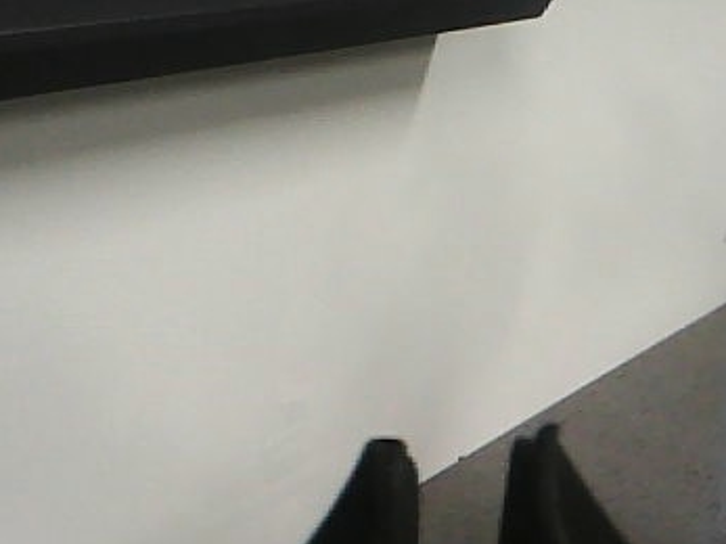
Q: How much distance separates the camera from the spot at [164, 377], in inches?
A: 18.7 in
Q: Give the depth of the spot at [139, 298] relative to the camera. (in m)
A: 0.451 m
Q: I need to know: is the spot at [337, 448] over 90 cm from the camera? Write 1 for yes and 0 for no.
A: 0
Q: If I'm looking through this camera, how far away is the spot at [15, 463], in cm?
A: 43.9 cm
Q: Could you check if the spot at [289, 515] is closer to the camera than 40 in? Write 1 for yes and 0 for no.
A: 1
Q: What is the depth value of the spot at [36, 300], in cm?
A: 41.8 cm
